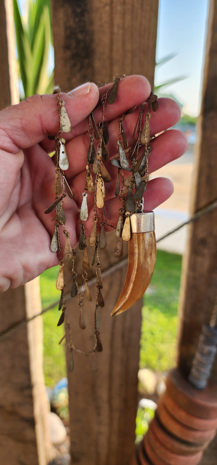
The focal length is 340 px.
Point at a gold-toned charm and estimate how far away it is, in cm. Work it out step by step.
Position in the image: (63, 156)
Edges: (62, 138), (64, 170)
Span in pixels = √((64 − 62)² + (170 − 138)²) = 32 px
Physical span ≈ 1.6 cm
Depth = focal length × physical span ÷ span in pixels = 340 × 1.6 ÷ 32 = 17.0 cm
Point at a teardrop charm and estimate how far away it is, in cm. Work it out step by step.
Position in the image: (64, 118)
Edges: (62, 100), (67, 132)
Span in pixels = √((67 − 62)² + (132 − 100)²) = 32 px
Physical span ≈ 1.5 cm
Depth = focal length × physical span ÷ span in pixels = 340 × 1.5 ÷ 32 = 15.9 cm
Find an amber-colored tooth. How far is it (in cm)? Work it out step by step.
Position in the image: (137, 270)
Edges: (123, 311), (148, 232)
Span in pixels = √((148 − 123)² + (311 − 232)²) = 83 px
Physical span ≈ 4.2 cm
Depth = focal length × physical span ÷ span in pixels = 340 × 4.2 ÷ 83 = 17.2 cm
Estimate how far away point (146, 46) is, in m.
0.195
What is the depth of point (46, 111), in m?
0.162
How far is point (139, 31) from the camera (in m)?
0.192
